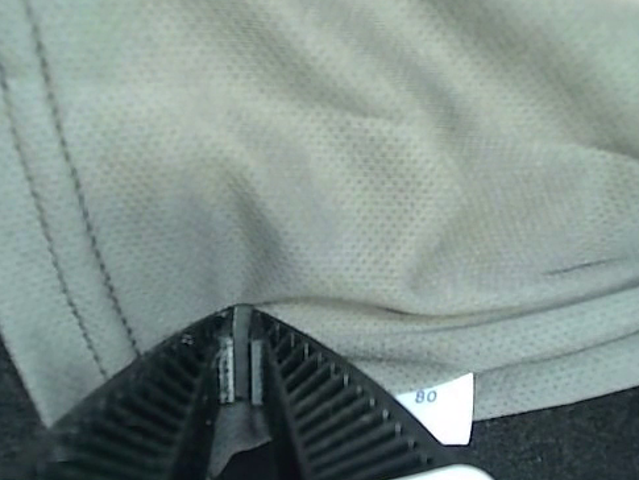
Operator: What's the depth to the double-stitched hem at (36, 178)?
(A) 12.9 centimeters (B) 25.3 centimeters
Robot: A
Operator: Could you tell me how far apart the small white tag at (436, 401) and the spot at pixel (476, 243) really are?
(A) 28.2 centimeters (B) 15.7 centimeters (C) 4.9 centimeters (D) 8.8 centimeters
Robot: C
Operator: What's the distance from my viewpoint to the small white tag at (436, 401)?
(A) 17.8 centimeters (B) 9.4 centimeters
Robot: A
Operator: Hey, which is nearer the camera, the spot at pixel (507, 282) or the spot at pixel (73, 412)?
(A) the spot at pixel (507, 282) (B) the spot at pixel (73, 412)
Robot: B
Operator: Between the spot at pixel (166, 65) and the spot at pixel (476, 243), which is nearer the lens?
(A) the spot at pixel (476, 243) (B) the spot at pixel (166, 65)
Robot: B
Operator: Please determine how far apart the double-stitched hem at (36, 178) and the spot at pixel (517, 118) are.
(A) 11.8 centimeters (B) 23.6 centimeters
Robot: A
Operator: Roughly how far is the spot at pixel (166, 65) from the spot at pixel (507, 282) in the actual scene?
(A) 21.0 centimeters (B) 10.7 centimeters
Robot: B
